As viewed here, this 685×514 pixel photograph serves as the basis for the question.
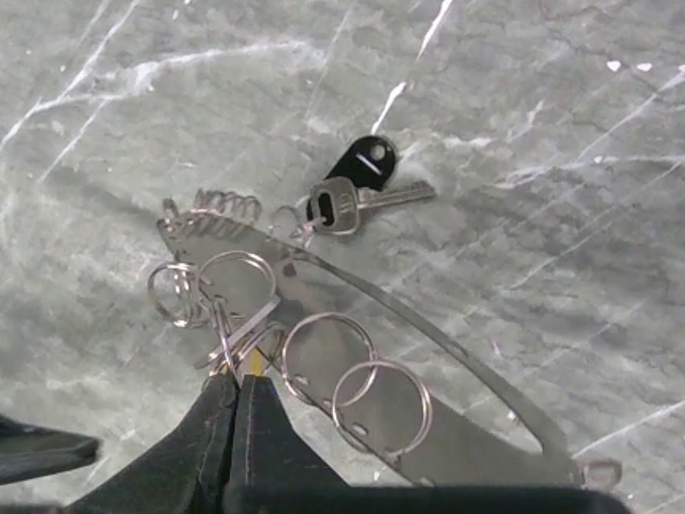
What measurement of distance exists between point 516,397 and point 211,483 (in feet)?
0.775

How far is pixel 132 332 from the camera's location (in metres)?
0.342

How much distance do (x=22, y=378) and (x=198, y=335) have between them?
11.4cm

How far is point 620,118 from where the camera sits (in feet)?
0.924

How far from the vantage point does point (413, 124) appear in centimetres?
30.1

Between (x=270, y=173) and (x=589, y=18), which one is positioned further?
(x=270, y=173)

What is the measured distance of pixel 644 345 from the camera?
0.935ft

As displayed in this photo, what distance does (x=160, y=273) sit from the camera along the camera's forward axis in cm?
33.5

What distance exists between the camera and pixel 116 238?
0.341 meters

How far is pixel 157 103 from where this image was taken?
1.079ft

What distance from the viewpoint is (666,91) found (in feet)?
0.909

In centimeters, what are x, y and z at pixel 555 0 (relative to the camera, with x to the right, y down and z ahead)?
(8.2, -9.9, 28.4)

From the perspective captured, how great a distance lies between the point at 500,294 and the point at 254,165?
12.4cm

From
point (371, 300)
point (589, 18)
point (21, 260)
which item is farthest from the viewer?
point (21, 260)

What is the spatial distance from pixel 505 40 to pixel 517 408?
0.498 feet

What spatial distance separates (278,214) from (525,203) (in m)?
0.107

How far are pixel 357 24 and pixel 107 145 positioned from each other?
0.444 feet

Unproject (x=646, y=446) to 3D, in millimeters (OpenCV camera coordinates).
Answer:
(122, 77, 288)

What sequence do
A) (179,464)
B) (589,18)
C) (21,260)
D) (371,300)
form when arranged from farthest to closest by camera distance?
(21,260) → (371,300) → (589,18) → (179,464)

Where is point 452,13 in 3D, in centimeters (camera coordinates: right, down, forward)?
(4.4, -9.9, 29.3)

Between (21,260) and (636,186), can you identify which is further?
(21,260)

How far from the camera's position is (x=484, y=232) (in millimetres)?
297
